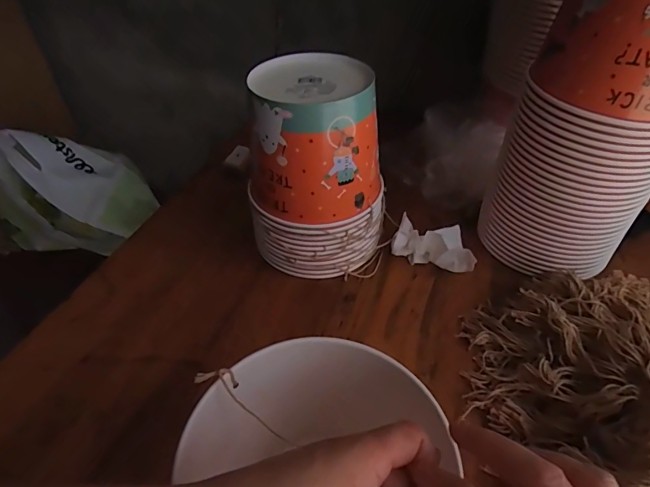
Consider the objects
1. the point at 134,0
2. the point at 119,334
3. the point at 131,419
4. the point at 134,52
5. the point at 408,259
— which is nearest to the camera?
the point at 131,419

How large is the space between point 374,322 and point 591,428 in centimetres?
21.7

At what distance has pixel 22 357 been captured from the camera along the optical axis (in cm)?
44.5

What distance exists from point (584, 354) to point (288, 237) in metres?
0.314

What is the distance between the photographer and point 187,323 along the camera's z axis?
48.8cm

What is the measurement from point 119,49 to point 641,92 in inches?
39.13

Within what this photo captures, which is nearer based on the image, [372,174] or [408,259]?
[372,174]

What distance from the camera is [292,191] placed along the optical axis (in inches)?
17.58

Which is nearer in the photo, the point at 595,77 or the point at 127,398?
the point at 595,77

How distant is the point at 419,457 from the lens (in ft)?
0.718

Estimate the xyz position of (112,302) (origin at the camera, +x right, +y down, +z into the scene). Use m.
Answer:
(-0.250, 0.069, 0.502)

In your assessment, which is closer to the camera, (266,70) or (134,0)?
(266,70)

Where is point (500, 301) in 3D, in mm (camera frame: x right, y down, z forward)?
(200, 66, 488)

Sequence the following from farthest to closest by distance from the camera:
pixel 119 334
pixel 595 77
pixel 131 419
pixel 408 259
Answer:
pixel 408 259 > pixel 119 334 > pixel 131 419 > pixel 595 77

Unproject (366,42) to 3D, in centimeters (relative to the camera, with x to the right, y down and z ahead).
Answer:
(7.5, -36.0, 76.4)

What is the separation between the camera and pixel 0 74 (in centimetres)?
97.8

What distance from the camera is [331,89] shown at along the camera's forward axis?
16.97 inches

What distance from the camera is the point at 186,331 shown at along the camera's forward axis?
1.576 ft

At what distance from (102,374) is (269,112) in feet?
1.035

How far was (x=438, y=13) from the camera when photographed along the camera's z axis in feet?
2.363

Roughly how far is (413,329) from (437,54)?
0.528 metres

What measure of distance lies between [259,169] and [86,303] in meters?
0.256

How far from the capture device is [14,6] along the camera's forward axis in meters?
0.912
